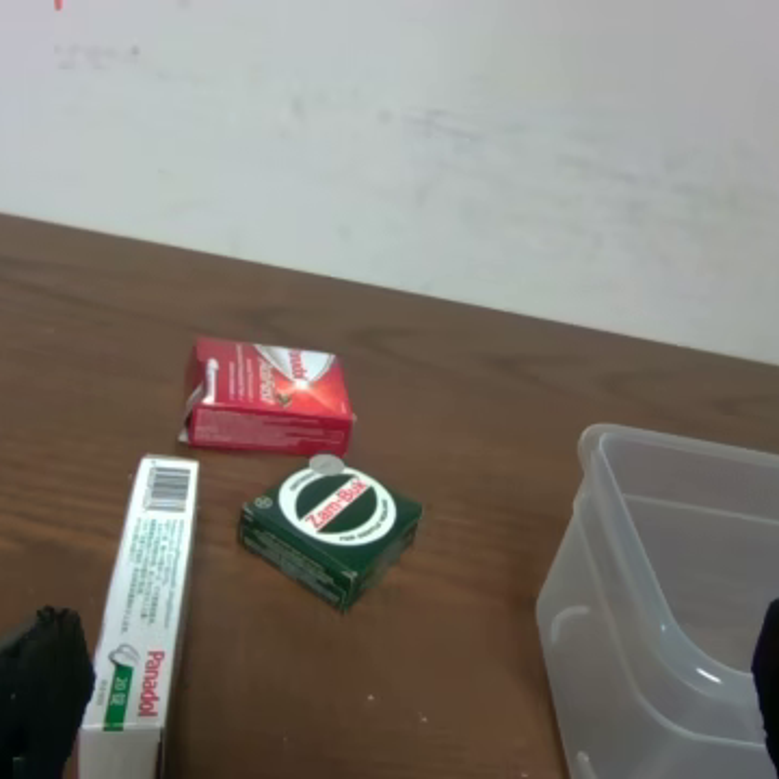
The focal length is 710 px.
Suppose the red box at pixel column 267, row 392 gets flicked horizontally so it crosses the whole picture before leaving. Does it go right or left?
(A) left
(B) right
B
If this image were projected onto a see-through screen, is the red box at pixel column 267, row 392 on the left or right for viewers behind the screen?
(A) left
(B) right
B
